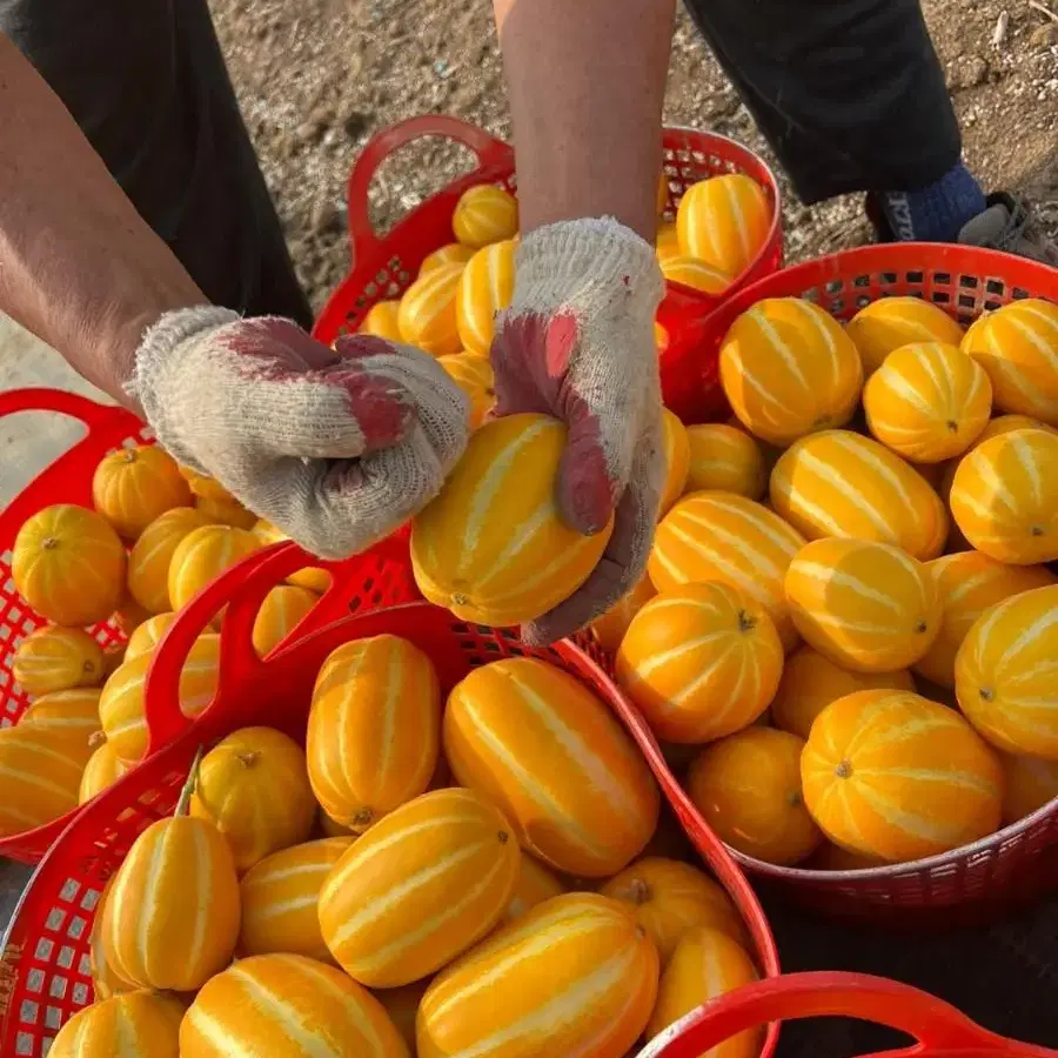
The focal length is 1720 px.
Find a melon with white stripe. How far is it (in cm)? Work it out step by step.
Pixel: (174, 905)
Opposite edges: (155, 988), (193, 769)
Span in the image = √((193 - 155)² + (988 - 769)²) = 222 px
Actual span ≈ 13.0 cm
Distance = focal length · actual span / span in the image = 1720 · 13.0 / 222 = 100.7 cm
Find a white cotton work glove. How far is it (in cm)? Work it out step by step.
Pixel: (590, 390)
Opposite edges: (576, 221), (604, 609)
Span in the image = √((604 - 576)² + (609 - 221)²) = 389 px
Actual span ≈ 21.9 cm
Distance = focal length · actual span / span in the image = 1720 · 21.9 / 389 = 96.8 cm
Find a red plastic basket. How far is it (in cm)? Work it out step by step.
Pixel: (499, 167)
Opposite edges: (350, 216), (774, 269)
Span in the image = √((774 - 350)² + (269 - 216)²) = 427 px
Actual span ≈ 35.2 cm
Distance = focal length · actual span / span in the image = 1720 · 35.2 / 427 = 141.8 cm
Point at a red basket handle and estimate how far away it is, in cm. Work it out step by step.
Pixel: (395, 142)
Opposite edges: (348, 207), (475, 125)
Span in the image = √((475 - 348)² + (207 - 125)²) = 151 px
Actual span ≈ 12.5 cm
Distance = focal length · actual span / span in the image = 1720 · 12.5 / 151 = 142.4 cm
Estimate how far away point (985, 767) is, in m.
1.005
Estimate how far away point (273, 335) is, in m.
0.896
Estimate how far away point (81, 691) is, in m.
1.266
